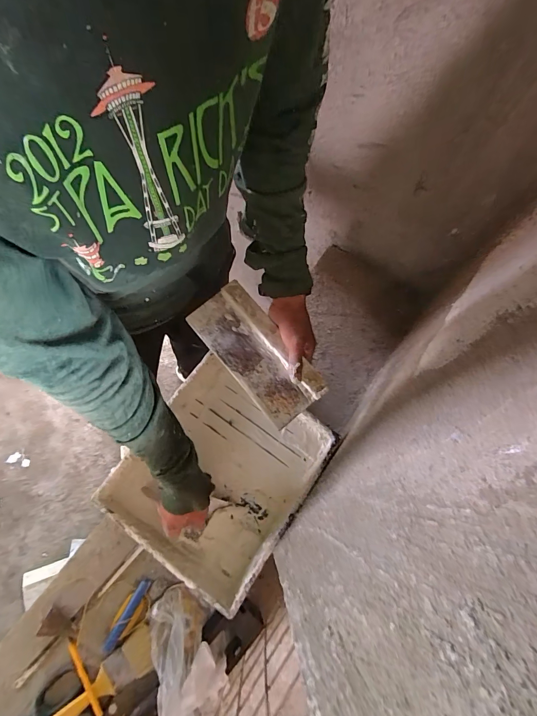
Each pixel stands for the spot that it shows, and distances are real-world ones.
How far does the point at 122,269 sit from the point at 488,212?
53.2 centimetres

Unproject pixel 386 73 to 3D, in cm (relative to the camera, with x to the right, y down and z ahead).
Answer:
(16.4, -39.7, 46.9)

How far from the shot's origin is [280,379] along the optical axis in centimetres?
55.4

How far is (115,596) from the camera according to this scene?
0.560m

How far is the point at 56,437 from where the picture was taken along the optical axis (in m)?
1.284

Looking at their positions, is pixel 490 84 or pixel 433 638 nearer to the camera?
pixel 433 638

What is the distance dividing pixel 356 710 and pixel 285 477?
0.477m

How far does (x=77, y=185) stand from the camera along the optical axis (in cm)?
23.3

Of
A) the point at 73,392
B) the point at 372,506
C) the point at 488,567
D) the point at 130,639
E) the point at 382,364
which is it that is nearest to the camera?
the point at 488,567

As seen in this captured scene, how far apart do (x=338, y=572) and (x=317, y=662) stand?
64 mm

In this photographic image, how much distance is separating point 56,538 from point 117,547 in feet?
2.656

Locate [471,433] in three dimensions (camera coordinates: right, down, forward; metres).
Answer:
(0.129, 0.048, 0.216)

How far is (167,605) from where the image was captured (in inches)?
21.43

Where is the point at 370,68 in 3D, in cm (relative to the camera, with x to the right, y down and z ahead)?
(14.5, -41.3, 47.9)

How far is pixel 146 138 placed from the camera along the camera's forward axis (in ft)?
0.788

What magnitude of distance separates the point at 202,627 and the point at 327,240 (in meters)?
0.803

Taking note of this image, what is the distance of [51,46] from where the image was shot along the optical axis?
0.161 m

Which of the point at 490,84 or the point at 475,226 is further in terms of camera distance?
the point at 475,226

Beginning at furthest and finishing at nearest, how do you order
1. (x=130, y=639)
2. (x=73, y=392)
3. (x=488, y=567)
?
(x=130, y=639), (x=73, y=392), (x=488, y=567)

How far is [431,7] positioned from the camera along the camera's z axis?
15.12 inches

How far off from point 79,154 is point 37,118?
1.35 inches

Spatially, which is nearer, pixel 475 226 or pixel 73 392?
pixel 73 392

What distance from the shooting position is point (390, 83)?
0.475 metres
